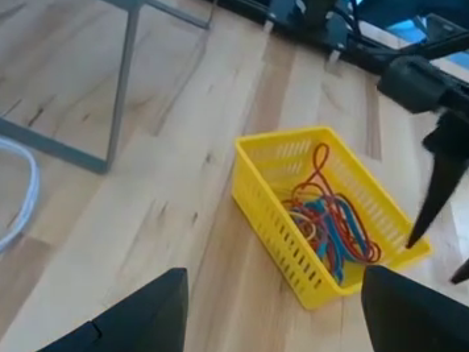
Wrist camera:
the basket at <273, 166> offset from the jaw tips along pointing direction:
11.2 in.
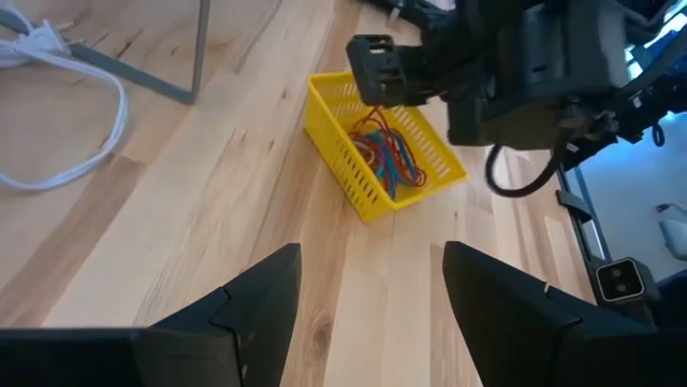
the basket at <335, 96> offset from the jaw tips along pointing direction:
10.5 in.
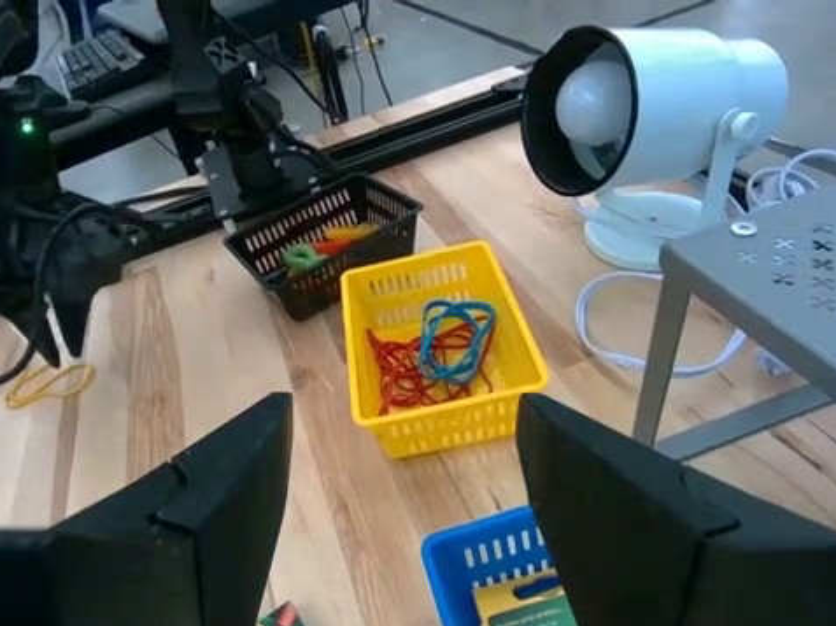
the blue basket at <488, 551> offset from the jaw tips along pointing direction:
4.6 in.
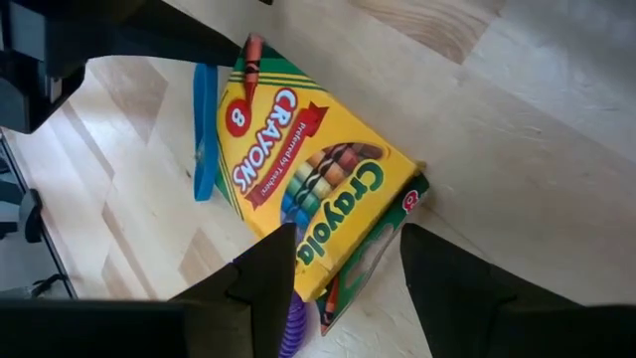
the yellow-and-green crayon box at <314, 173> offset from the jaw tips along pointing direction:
0.9 in.
